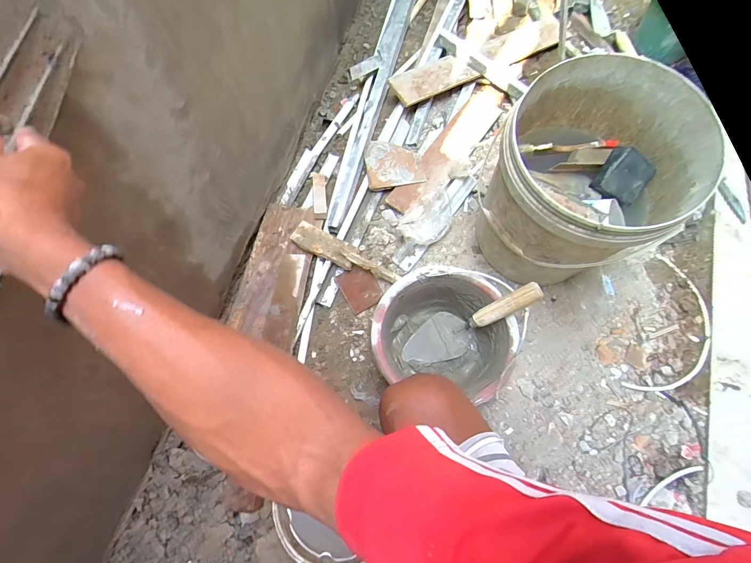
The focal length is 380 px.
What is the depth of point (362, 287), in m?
0.867
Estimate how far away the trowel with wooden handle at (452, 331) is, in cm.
72.4
